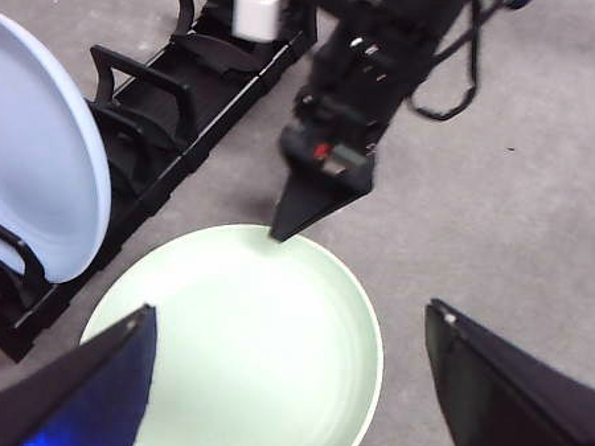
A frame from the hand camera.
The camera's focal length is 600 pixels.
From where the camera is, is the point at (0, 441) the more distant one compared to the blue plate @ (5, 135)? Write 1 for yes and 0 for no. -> 0
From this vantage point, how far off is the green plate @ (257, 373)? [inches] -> 16.1
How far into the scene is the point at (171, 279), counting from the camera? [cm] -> 44.5
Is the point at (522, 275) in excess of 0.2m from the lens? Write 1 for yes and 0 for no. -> 1
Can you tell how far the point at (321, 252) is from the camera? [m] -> 0.432
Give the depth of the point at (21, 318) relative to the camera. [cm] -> 42.1
